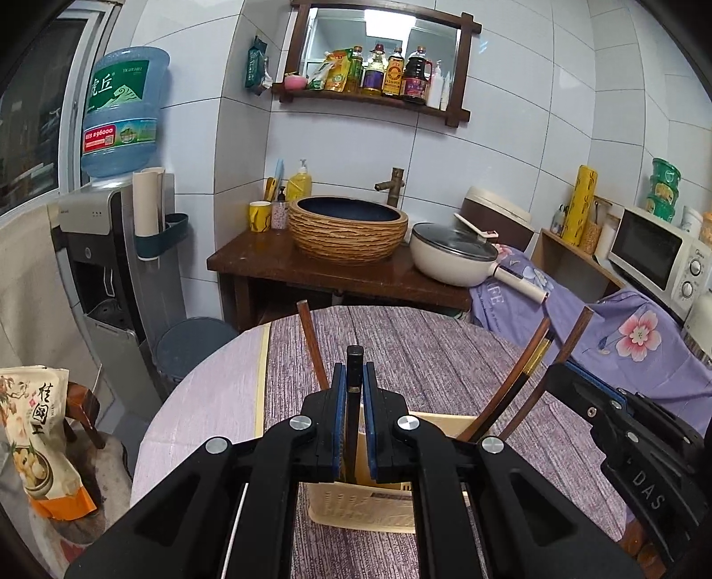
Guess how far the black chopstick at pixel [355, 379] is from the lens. 0.116 metres
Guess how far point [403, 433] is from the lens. 0.073 metres
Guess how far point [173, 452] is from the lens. 0.248 metres
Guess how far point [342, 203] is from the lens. 0.974 metres
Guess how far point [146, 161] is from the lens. 0.548 metres
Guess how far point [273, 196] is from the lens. 1.006 metres
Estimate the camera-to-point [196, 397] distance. 0.330 metres
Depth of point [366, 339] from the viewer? 0.516 metres
